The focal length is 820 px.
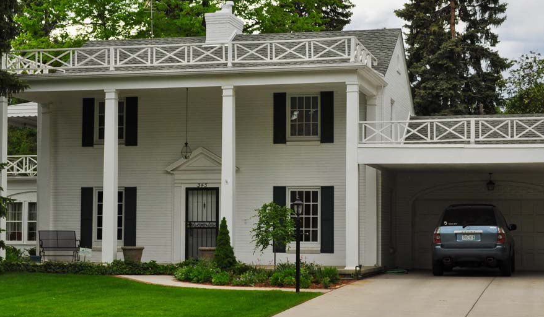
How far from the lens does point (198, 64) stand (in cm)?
2090

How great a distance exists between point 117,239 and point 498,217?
1070 centimetres

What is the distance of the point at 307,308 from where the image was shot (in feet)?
42.5

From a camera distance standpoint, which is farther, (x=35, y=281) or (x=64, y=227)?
(x=64, y=227)

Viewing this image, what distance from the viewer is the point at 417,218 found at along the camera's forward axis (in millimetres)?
24549

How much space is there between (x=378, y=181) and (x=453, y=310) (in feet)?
31.9

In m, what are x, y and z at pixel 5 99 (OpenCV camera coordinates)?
(-6.84, -1.51, 20.94)

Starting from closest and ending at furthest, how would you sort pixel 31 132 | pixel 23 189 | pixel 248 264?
pixel 248 264 < pixel 23 189 < pixel 31 132

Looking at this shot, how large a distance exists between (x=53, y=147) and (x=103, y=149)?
1.86 meters

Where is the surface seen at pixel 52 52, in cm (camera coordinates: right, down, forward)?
(-904, -437, 3356)

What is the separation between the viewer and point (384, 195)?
23219 millimetres

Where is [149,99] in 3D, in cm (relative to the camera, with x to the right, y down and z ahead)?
(-358, -172, 2373)

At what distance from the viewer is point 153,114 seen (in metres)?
23.7

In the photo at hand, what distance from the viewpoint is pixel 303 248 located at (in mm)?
22266

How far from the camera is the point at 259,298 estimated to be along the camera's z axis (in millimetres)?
14046

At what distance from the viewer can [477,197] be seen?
23.9 metres

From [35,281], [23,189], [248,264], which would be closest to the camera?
[35,281]

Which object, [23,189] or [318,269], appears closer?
[318,269]

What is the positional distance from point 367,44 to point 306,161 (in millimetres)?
4993

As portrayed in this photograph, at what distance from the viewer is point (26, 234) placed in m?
27.8

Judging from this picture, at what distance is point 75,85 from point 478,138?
10379 millimetres

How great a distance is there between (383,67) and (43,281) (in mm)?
11354

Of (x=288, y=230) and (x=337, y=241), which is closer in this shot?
(x=288, y=230)
